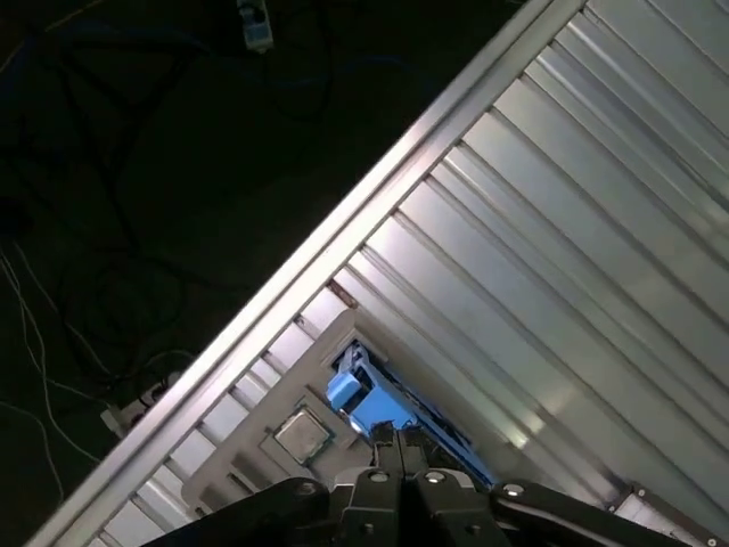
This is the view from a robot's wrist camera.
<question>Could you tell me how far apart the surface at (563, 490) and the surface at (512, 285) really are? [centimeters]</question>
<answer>17.8 cm</answer>
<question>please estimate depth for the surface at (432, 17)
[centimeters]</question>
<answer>122.2 cm</answer>
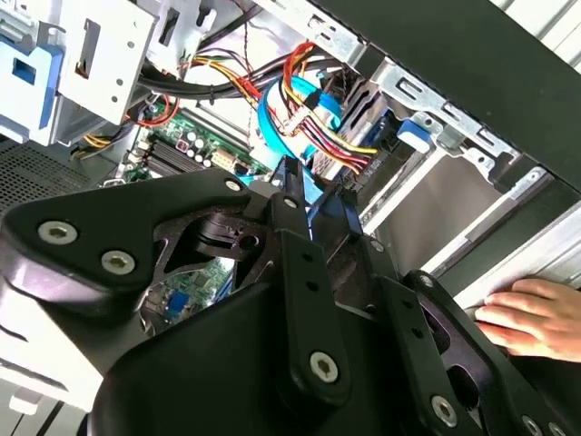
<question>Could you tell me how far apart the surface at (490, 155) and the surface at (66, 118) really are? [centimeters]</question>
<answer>23.7 cm</answer>
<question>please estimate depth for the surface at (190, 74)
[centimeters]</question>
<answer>32.7 cm</answer>
